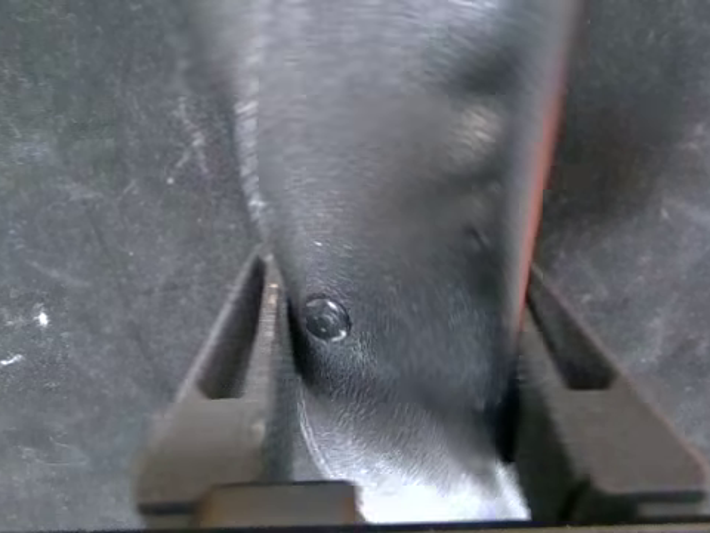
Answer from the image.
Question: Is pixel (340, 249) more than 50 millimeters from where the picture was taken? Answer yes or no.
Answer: Yes.

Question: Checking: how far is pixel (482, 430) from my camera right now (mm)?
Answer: The z-distance from the camera to pixel (482, 430) is 87 millimeters.

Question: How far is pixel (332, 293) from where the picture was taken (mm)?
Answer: Along the camera's viewing axis, pixel (332, 293) is 83 millimeters out.

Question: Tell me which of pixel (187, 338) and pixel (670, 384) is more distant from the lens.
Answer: Between pixel (187, 338) and pixel (670, 384), the object deeper in the scene is pixel (670, 384).

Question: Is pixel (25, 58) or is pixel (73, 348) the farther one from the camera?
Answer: Comparing pixel (73, 348) and pixel (25, 58), the more distant object is pixel (73, 348).

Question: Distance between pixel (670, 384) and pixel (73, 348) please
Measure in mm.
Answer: distance from pixel (670, 384) to pixel (73, 348) is roughly 184 millimeters

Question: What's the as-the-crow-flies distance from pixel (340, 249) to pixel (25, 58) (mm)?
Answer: The Euclidean distance from pixel (340, 249) to pixel (25, 58) measures 81 millimeters.

